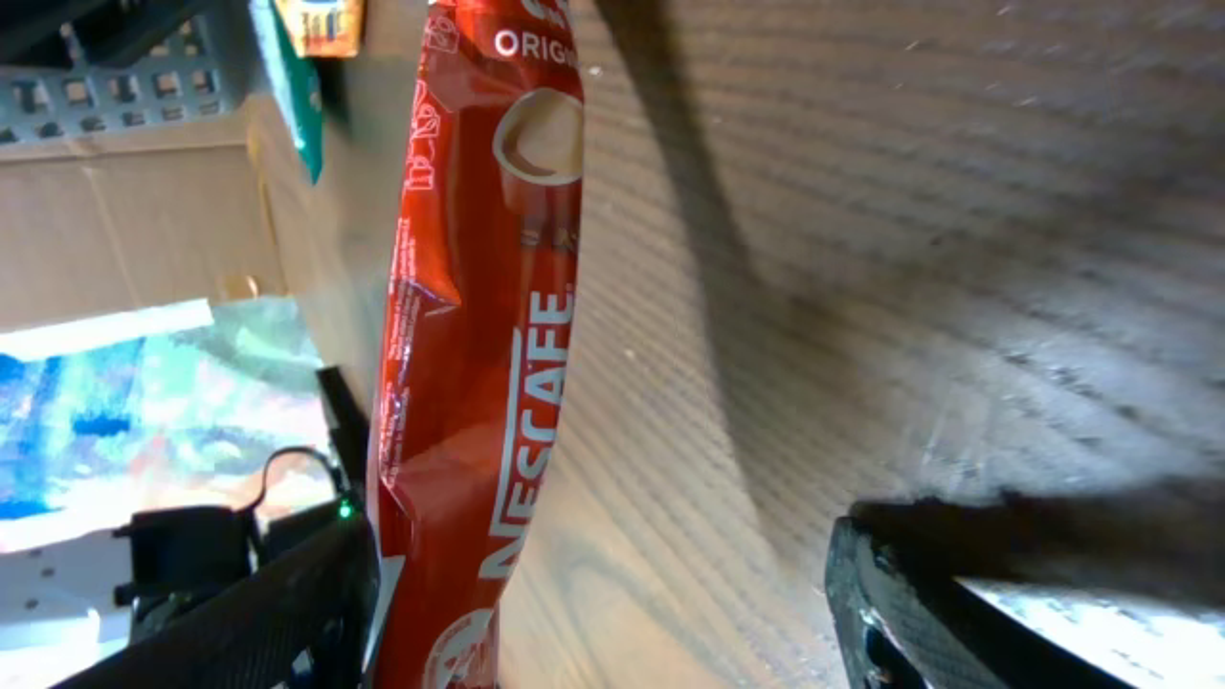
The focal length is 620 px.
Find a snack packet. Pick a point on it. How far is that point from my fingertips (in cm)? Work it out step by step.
Where the fingertips would meet: at (605, 570), depth ≈ 9.5 cm
Snack packet: at (487, 232), depth ≈ 8.5 cm
Forward = object depth - fingertip depth = 8.5 - 9.5 = -1.0 cm
Right of the fingertips ≈ -1.6 cm
Down from the fingertips ≈ -5.0 cm
Distance = √(forward² + right² + down²) = √((-1.0)² + (-1.6)² + (-5.0)²) = 5.3 cm
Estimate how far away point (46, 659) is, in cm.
32.8
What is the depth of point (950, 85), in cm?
6.7
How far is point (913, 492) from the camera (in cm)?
8.3
